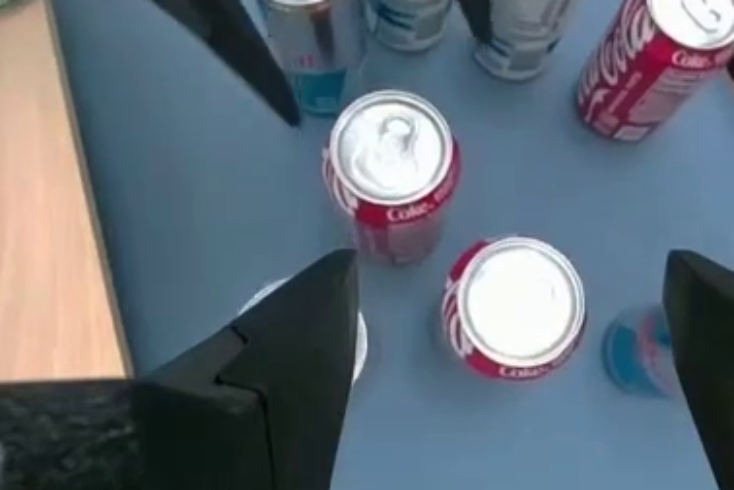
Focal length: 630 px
Determine whether the canned beverage seen at column 513, row 298 is wider than 3 cm. yes
From the camera, how far is the red cola can seen at column 391, row 150 in centimetres? Use a full sentence. From the lens, the red cola can seen at column 391, row 150 is about 28 cm away.
At what distance from the camera does the canned beverage seen at column 513, row 298 appear in centimetres? Use a full sentence. From where the picture was taken, the canned beverage seen at column 513, row 298 is about 27 cm away.
